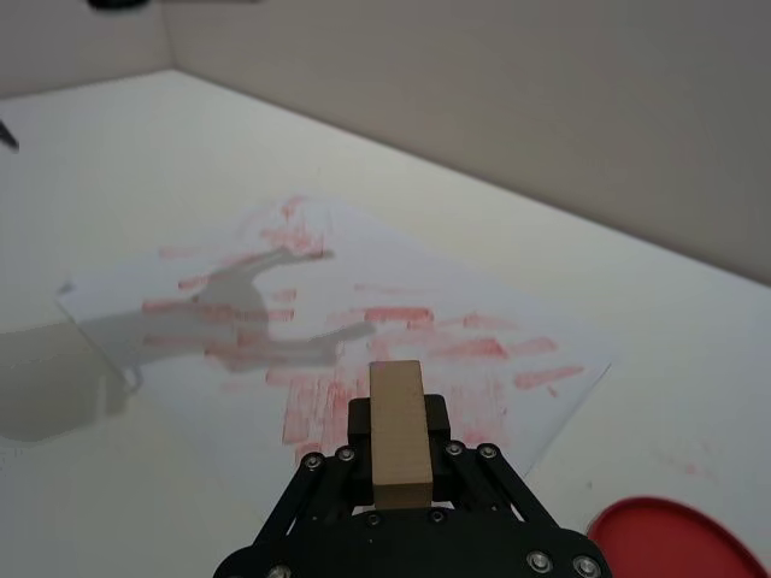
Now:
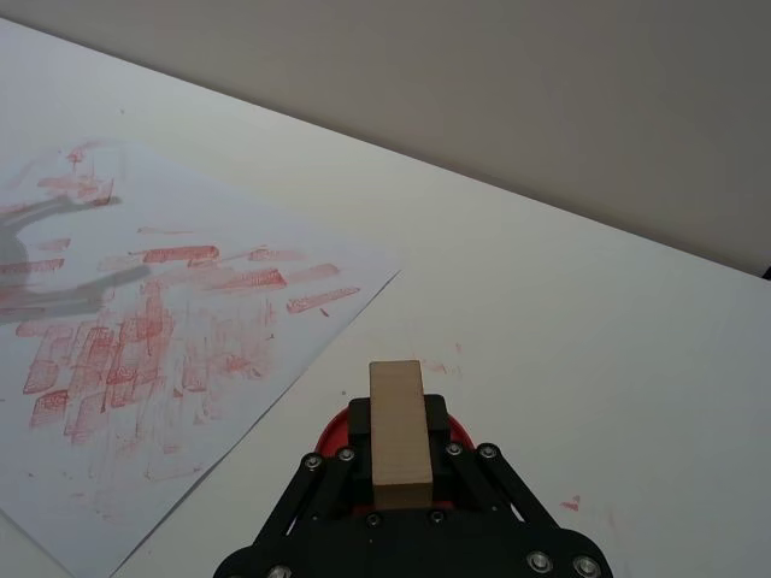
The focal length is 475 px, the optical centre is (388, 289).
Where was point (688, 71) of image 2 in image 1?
out of view
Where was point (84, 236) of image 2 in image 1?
[308, 289]
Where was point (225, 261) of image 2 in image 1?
[442, 326]
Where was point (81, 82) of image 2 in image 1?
[279, 140]
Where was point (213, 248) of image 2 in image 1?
[428, 311]
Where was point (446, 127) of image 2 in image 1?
[645, 199]
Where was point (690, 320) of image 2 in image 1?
out of view
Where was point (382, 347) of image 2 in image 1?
[621, 437]
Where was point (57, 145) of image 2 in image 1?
[269, 198]
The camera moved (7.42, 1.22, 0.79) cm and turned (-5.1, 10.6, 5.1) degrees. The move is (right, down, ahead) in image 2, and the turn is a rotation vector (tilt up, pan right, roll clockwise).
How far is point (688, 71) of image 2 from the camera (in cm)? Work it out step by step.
In image 1: out of view, so can't triangulate
Estimated depth: about 28.8 cm
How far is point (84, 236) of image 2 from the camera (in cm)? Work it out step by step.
In image 1: (308, 289)
Lens distortion: small
Without the rotation = (308, 289) rotated by (5.1, -10.6, -5.1) degrees = (212, 257)
Parallax in x = 212 - 84 = 128 px
Pixels from centre = 212 - 388 = -176 px
Depth = (focal length * move right - pixels from centre * move ahead) / parallax = (475 * 7.42 - (-176) * 0.79) / 128 = (3524.5 - (-139.04)) / 128 = 3663.54 / 128 = 28.6 cm
